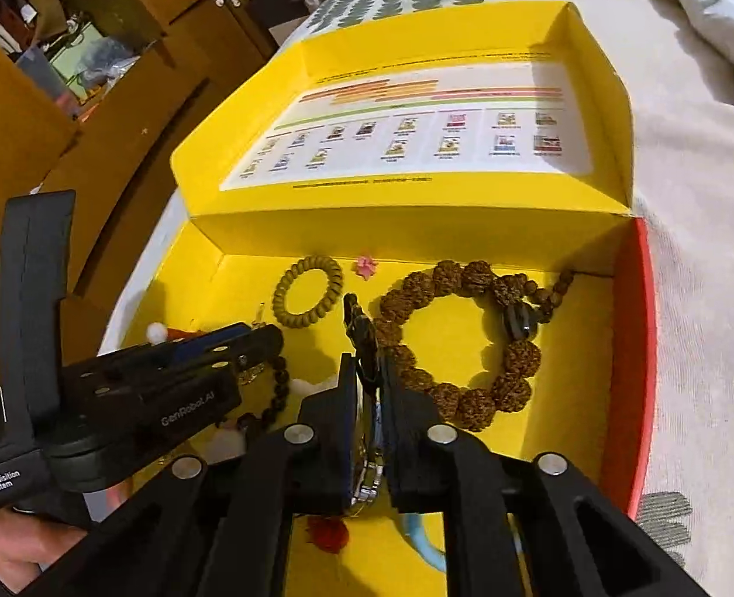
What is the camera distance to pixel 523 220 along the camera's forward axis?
169 mm

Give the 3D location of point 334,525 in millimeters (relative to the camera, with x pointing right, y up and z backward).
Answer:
(-16, -116, -159)

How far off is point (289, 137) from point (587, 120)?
0.795ft

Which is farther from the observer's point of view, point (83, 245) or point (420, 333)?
point (83, 245)

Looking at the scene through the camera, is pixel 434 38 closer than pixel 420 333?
No

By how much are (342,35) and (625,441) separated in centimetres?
44.7

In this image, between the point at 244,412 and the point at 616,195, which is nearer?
the point at 616,195

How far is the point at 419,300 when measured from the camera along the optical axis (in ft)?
0.666

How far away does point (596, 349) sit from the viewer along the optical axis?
16.3cm

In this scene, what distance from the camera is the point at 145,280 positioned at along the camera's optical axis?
35.6cm

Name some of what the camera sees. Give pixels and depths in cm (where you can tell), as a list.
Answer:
- watch (368,460)
- brown bead bracelet (456,343)
- box lid (427,133): 22.5 cm
- rumpled quilt (719,16)

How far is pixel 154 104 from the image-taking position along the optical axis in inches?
30.73

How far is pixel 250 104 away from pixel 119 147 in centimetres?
69.9

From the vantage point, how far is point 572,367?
0.164 m

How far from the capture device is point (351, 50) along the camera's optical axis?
344 millimetres

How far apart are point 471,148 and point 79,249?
911mm

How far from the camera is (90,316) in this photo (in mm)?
895

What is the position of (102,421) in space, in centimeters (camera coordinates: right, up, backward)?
(-8.1, -4.0, -8.5)
